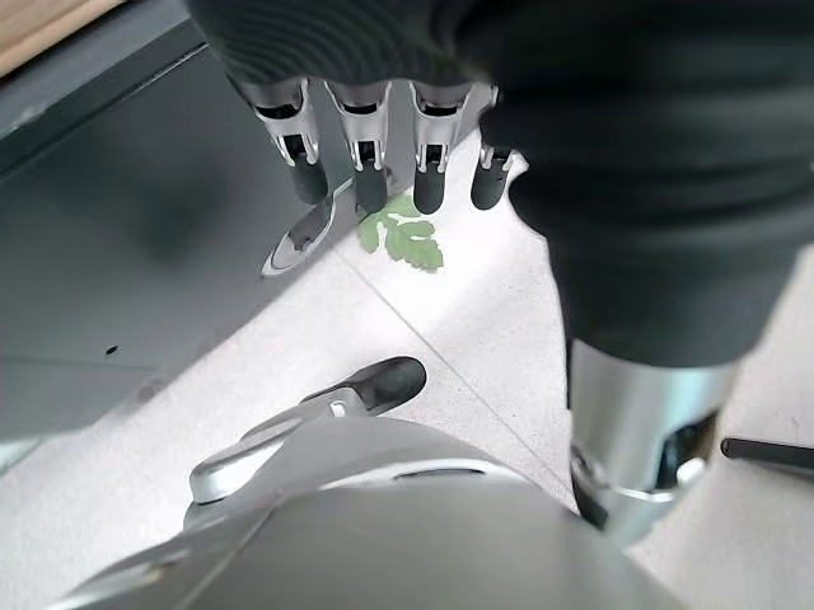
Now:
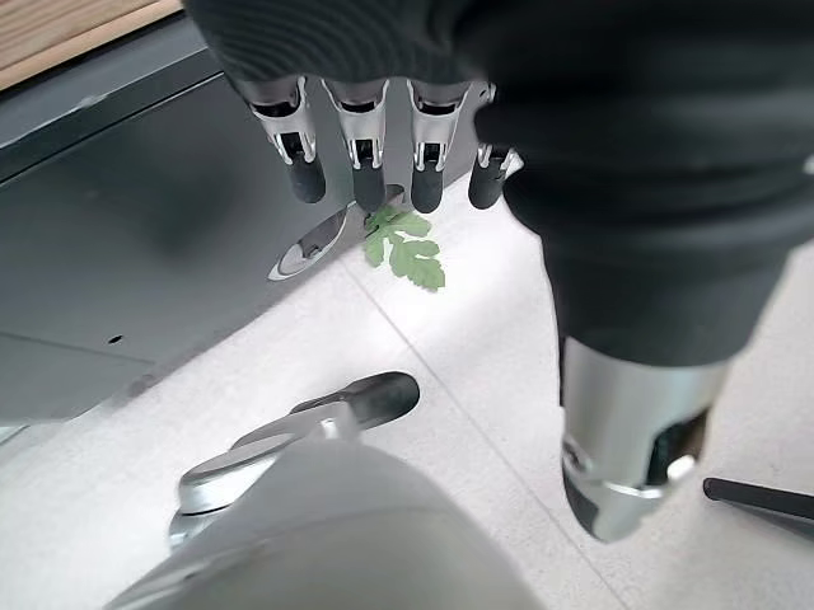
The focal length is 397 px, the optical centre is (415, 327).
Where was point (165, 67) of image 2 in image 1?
[112, 63]
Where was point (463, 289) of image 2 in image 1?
[463, 267]
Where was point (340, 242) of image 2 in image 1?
[332, 230]
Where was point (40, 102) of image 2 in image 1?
out of view
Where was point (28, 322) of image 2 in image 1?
[18, 339]
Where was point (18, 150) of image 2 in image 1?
out of view
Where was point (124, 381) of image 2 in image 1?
[129, 388]
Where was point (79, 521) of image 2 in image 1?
[104, 526]
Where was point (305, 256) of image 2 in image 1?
[298, 248]
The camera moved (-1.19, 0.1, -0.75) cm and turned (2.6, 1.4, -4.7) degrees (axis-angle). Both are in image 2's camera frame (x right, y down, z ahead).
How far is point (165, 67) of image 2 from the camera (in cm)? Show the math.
Same point in image 1: (112, 63)
Lens distortion: small
Without the rotation = (112, 63) rotated by (-2.6, -1.4, 4.7) degrees = (128, 60)
Shift in x = 128 − 165 = -37 px
Pixels from centre = 128 − 415 = -287 px
Depth = (focal length × move right − pixels from centre × move ahead) ÷ shift = (397 × (-1.19) − (-287) × (-0.75)) ÷ (-37) = (-472.43 − 215.25) ÷ (-37) = -687.68 ÷ (-37) = 18.6 cm
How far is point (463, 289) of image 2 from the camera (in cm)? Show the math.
Same point in image 1: (463, 267)
Lens distortion: small
Without the rotation = (463, 267) rotated by (-2.6, -1.4, 4.7) degrees = (457, 289)
Shift in x = 457 − 463 = -6 px, too small to triangulate
Depth by eye ≈ 65.5 cm
